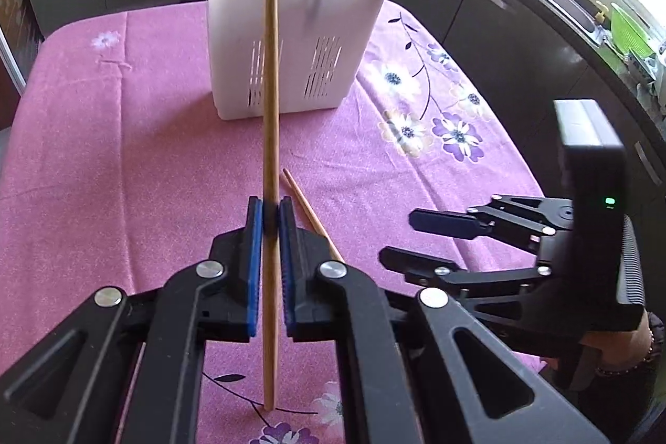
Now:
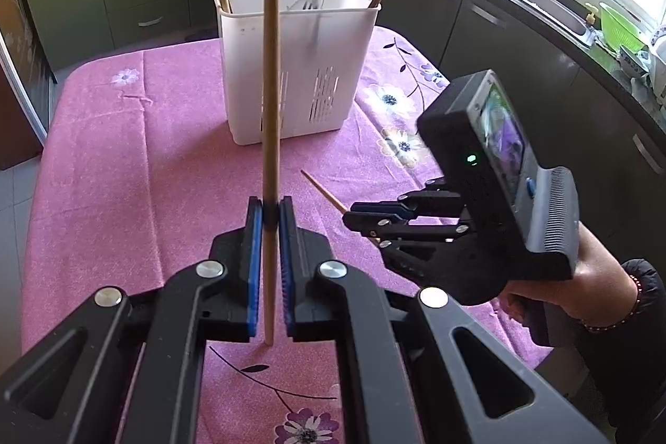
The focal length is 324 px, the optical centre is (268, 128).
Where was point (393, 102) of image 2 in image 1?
[397, 82]
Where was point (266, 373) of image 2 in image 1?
[242, 383]
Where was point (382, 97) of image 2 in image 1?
[386, 76]
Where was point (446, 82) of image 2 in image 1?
[454, 65]
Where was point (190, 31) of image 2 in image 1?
out of view
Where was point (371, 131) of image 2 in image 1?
[372, 113]
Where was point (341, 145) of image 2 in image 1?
[338, 126]
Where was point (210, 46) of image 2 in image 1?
[199, 8]
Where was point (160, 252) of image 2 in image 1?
[129, 241]
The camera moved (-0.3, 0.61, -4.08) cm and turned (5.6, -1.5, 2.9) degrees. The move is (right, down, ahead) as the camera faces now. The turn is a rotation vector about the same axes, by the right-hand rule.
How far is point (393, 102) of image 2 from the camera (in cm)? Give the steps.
In image 1: (397, 82)
Lens distortion: too large to triangulate
Depth: about 41.7 cm
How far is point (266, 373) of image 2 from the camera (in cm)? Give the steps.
In image 1: (242, 383)
Lens distortion: too large to triangulate
Depth: about 19.3 cm
